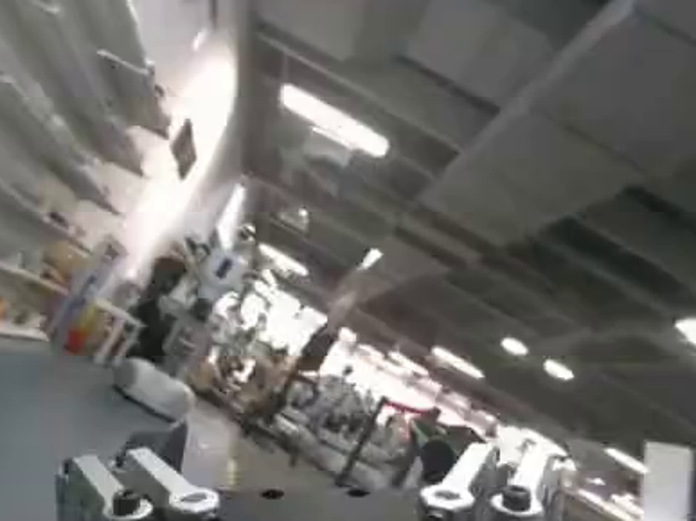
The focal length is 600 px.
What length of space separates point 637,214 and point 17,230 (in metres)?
4.995

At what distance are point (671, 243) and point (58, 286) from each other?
509.9 cm

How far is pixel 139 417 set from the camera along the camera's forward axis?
3.932 meters

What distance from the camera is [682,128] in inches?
149.25

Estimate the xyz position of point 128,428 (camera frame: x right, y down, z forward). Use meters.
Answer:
(-1.307, 0.999, 3.368)

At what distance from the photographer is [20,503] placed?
146.7cm

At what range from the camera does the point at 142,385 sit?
4.586 m

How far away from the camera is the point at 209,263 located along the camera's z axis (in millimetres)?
4807

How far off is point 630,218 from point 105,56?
4.528m

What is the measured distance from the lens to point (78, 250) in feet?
13.878

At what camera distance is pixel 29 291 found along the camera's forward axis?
372.9cm

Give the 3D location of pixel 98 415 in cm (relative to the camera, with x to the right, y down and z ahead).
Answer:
(-140.9, 87.4, 317.0)

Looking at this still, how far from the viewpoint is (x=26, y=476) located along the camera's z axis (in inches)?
65.48

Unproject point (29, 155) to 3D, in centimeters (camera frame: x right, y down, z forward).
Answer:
(-170.7, -56.7, 304.0)

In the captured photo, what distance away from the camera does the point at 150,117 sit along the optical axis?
395.7 cm

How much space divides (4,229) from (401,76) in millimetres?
3962

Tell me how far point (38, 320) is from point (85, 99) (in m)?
1.767
